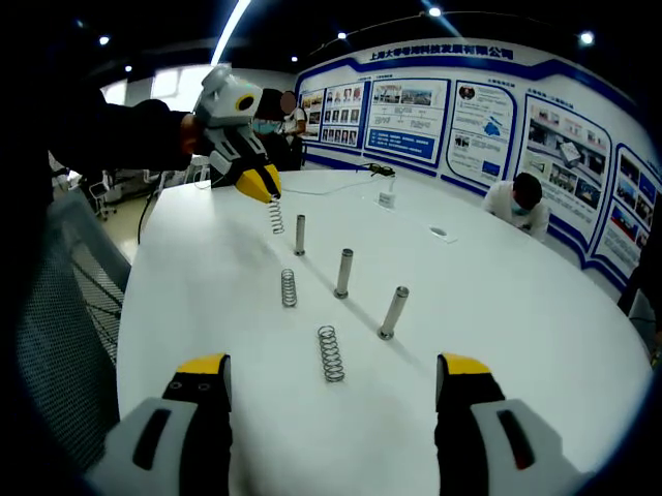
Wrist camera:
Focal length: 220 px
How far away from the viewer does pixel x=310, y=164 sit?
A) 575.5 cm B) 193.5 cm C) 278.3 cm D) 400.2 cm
D
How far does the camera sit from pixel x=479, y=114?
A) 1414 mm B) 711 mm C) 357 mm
A
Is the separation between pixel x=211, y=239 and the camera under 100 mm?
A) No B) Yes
A
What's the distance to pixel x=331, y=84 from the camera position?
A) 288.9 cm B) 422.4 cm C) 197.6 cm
A
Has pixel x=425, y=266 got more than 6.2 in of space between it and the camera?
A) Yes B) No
A
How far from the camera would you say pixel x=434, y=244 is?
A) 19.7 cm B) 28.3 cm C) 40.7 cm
C
